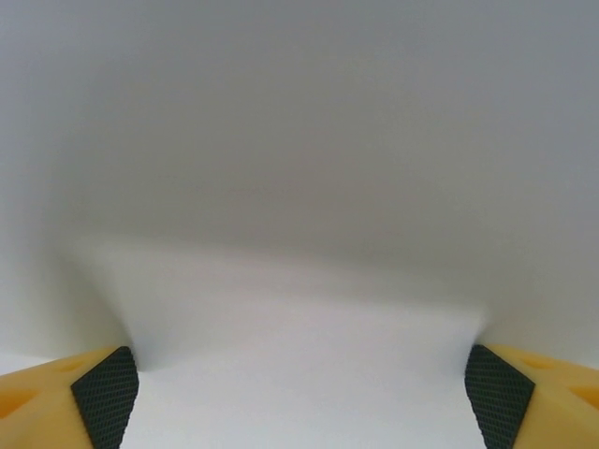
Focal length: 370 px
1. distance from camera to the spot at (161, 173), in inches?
2.8 in
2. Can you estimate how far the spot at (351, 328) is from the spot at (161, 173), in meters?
0.056 m
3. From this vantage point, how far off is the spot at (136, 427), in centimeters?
10.9 cm
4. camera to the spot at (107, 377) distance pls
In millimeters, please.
81 mm
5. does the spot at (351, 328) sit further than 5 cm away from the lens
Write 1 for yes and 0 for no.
1
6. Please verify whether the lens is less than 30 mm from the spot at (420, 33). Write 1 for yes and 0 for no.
0
